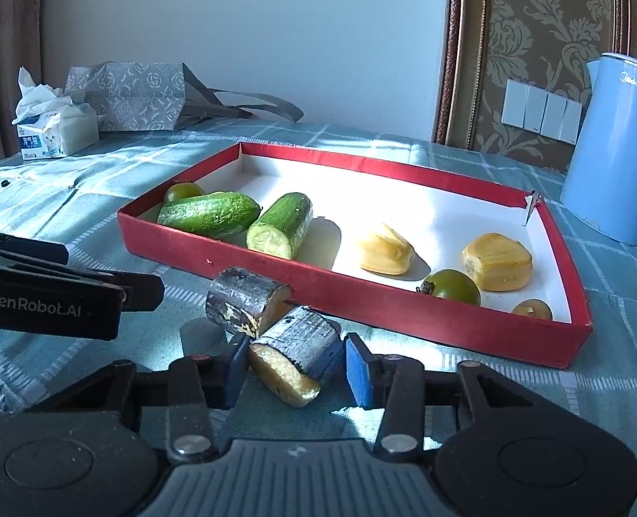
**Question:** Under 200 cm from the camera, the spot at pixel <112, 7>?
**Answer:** Yes

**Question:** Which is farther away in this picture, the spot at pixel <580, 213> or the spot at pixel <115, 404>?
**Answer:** The spot at pixel <580, 213>

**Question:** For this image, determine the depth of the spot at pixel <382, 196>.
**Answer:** 33.1 cm

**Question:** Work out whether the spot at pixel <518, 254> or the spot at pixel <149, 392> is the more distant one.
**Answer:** The spot at pixel <518, 254>

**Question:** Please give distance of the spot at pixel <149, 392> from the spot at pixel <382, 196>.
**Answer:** 28.8 cm

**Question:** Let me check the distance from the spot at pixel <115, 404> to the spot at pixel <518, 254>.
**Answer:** 24.2 cm

